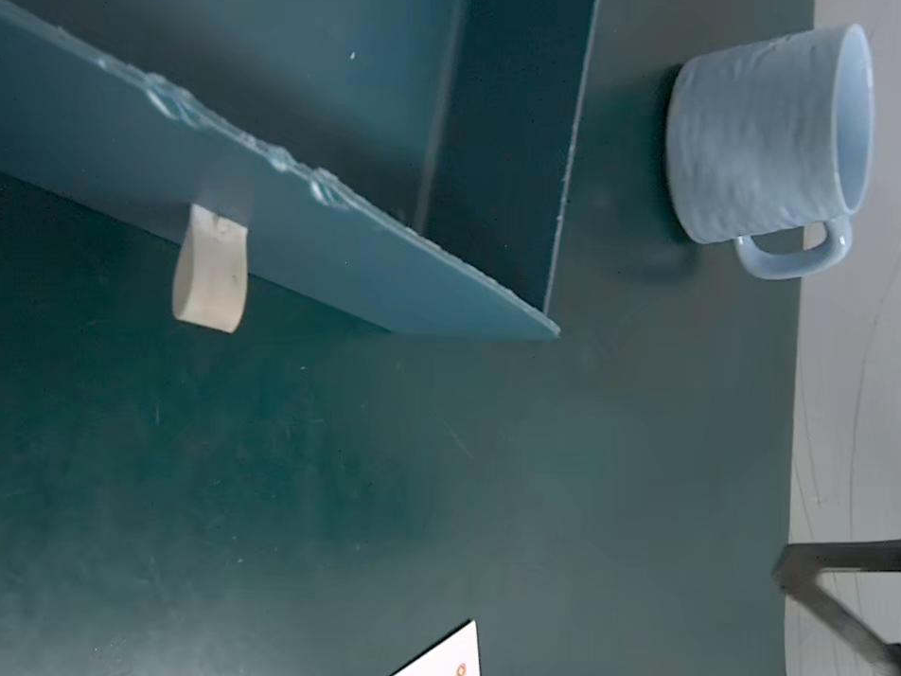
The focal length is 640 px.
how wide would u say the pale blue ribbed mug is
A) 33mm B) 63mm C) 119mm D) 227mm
C)
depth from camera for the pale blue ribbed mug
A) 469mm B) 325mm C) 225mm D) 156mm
B)
